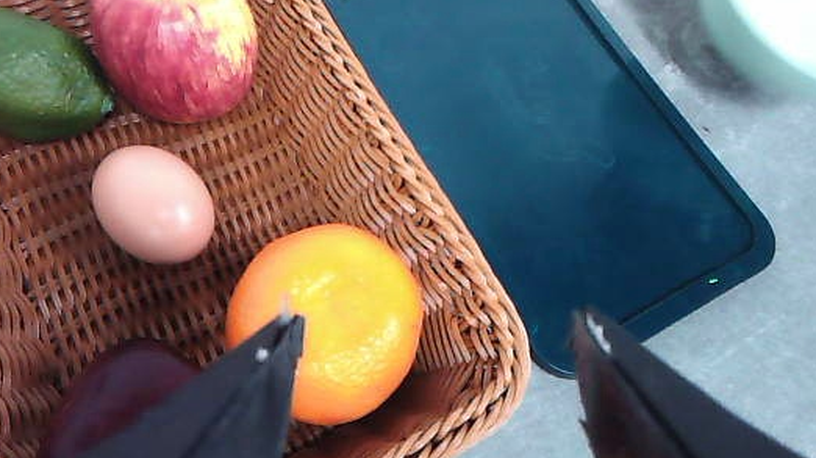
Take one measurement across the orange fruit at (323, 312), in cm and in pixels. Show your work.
Real span ≈ 7.5 cm
Edge pixels: (263, 249), (396, 388)
Span in pixels = sqrt((396 - 263)^2 + (388 - 249)^2) = 192 px
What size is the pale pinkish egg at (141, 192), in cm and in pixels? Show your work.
Real span ≈ 5.6 cm
Edge pixels: (106, 157), (199, 250)
Span in pixels = sqrt((199 - 106)^2 + (250 - 157)^2) = 132 px
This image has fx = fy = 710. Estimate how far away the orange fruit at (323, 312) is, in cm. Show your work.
Depth = focal length * real span / span in pixels = 710 * 7.5 / 192 = 27.7 cm
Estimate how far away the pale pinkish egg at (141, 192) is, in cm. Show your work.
Depth = focal length * real span / span in pixels = 710 * 5.6 / 132 = 30.1 cm
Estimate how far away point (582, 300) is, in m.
0.362
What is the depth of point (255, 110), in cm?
37.0
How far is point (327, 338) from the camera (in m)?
0.259
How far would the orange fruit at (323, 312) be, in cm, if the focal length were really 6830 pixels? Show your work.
Depth = focal length * real span / span in pixels = 6830 * 7.5 / 192 = 266.8 cm
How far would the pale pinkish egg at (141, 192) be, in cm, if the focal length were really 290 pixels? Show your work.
Depth = focal length * real span / span in pixels = 290 * 5.6 / 132 = 12.3 cm
